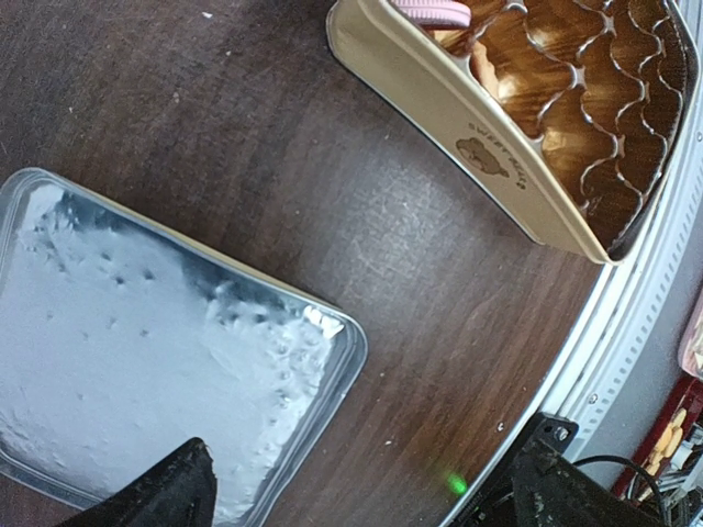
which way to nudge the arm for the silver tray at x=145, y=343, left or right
left
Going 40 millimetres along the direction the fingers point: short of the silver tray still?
yes
